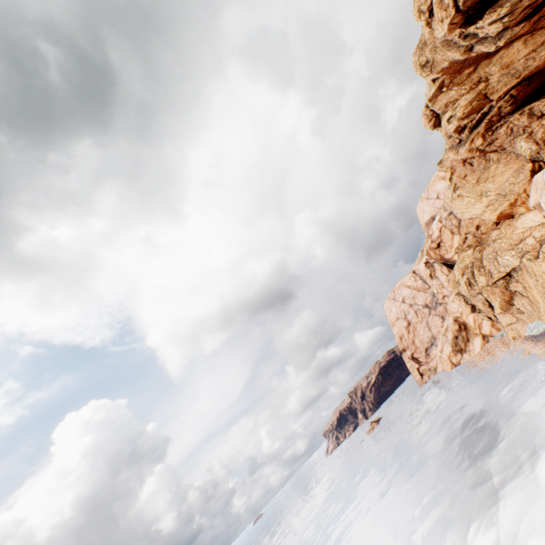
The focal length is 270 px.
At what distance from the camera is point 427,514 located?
2762 cm

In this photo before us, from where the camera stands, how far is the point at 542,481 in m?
19.0

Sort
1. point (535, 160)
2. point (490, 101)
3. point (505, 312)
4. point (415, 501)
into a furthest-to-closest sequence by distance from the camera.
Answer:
point (505, 312) → point (535, 160) → point (490, 101) → point (415, 501)

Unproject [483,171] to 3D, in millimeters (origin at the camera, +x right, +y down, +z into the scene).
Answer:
(35771, -17127, 46250)

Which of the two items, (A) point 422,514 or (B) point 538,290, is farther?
(B) point 538,290

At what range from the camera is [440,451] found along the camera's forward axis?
120ft

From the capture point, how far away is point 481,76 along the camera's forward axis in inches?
1298

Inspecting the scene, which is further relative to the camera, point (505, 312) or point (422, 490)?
point (505, 312)

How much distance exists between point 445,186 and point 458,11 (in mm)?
58269

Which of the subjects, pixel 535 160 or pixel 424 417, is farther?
pixel 424 417

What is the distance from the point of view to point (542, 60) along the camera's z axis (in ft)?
96.4

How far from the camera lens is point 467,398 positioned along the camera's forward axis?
144 feet

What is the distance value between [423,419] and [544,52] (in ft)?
195

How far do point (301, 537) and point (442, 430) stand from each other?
1946 inches

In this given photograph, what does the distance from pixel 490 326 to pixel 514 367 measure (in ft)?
84.8

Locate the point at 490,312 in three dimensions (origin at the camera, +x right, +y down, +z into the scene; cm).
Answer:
(4138, 766, 5162)

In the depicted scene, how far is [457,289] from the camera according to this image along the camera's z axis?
193 feet

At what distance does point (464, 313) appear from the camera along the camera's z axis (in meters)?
66.1

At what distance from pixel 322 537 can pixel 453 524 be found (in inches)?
1588

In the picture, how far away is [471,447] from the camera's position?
3078cm

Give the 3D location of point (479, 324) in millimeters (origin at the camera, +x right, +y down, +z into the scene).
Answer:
(46937, 11904, 61938)

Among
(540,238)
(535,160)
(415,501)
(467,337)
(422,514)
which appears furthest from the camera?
(467,337)

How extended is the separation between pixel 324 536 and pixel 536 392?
153 feet
